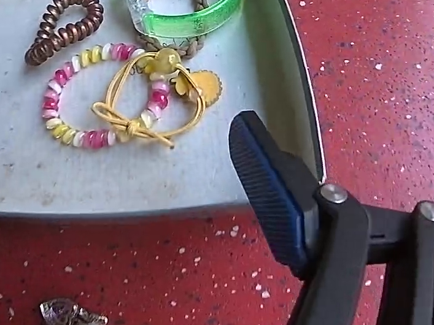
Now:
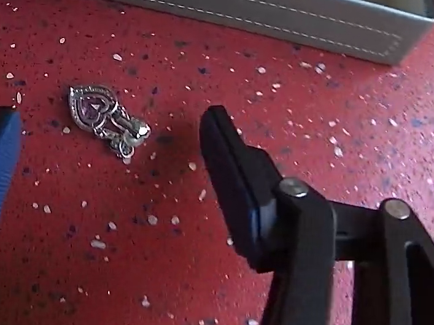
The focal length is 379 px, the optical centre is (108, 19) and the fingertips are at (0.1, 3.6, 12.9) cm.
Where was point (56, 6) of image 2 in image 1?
[13, 235]
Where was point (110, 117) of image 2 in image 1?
[74, 317]
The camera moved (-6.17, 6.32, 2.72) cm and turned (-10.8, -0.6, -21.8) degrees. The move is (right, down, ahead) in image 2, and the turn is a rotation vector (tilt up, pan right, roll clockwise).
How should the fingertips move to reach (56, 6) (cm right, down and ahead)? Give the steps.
In image 1: (13, 235)
Lens distortion: too large to triangulate
Depth by eye ≈ 17.1 cm
Right of the camera = (x − centre x) × depth / focal length = (56 − 108) × 17.1 / 379 = -2.3 cm
Down from the camera = (y − centre y) × depth / focal length = (6 − 19) × 17.1 / 379 = -0.6 cm
Offset = (right, down, depth) − fingertips = (-2.3, -0.6, 17.1) − (0.1, 3.6, 12.9) = (-2.4, -4.2, 4.2) cm
Is that point where the fingertips would close? no
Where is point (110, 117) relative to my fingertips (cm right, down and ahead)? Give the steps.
In image 1: (74, 317)
Lens distortion: too large to triangulate
Depth by eye ≈ 13.3 cm
Right of the camera = (x − centre x) × depth / focal length = (110 − 108) × 13.3 / 379 = 0.1 cm
Down from the camera = (y − centre y) × depth / focal length = (117 − 19) × 13.3 / 379 = 3.4 cm
Offset = (right, down, depth) − fingertips = (0.1, 3.4, 13.3) − (0.1, 3.6, 12.9) = (0.0, -0.2, 0.4) cm
Is that point where the fingertips would close? yes
